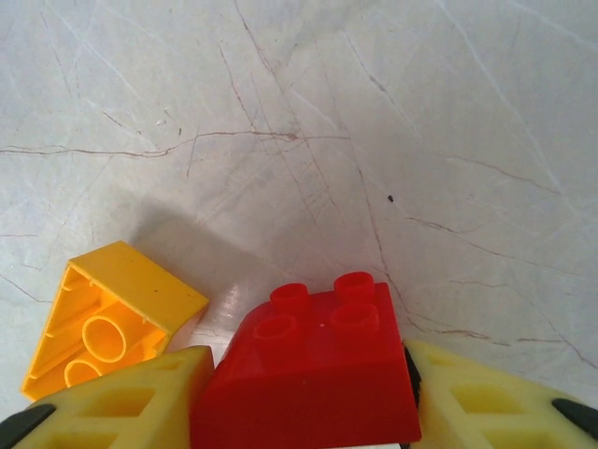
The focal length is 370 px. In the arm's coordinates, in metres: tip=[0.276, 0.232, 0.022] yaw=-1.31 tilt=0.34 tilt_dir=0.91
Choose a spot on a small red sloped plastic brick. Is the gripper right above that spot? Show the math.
Small red sloped plastic brick: pixel (318, 351)
Where the gripper would land: (300, 364)
Error right in the picture ≈ 0.007 m
Error up in the picture ≈ 0.015 m
Picture right, in the arm's axes = (cos(yaw), sin(yaw)) = (cos(-1.31), sin(-1.31)) = (0.258, -0.966)
Picture up, in the arm's axes = (-sin(yaw), cos(yaw)) = (0.966, 0.258)
Move = error right × picture right + error up × picture up = 0.007 × (0.258, -0.966) + 0.015 × (0.966, 0.258) = (0.016, -0.003) m
New position = tip + move = (0.276, 0.232) + (0.016, -0.003) = (0.292, 0.229) m
Length of the move = √(0.016² + (-0.003)²) = 0.016 m
Lined up (within 0.02 m)? 0.016 < 0.02, so yes
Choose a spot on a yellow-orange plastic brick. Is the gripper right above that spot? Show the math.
Yellow-orange plastic brick: pixel (107, 319)
Where the gripper would land: (300, 364)
Error right in the picture ≈ -0.047 m
Error up in the picture ≈ 0.013 m
Picture right, in the arm's axes = (cos(yaw), sin(yaw)) = (cos(-1.31), sin(-1.31)) = (0.258, -0.966)
Picture up, in the arm's axes = (-sin(yaw), cos(yaw)) = (0.966, 0.258)
Move = error right × picture right + error up × picture up = -0.047 × (0.258, -0.966) + 0.013 × (0.966, 0.258) = (0.000, 0.049) m
New position = tip + move = (0.276, 0.232) + (0.000, 0.049) = (0.276, 0.281) m
Length of the move = √(0.000² + 0.049²) = 0.049 m
Lined up (within 0.02 m)? 0.049 ≥ 0.02, so no
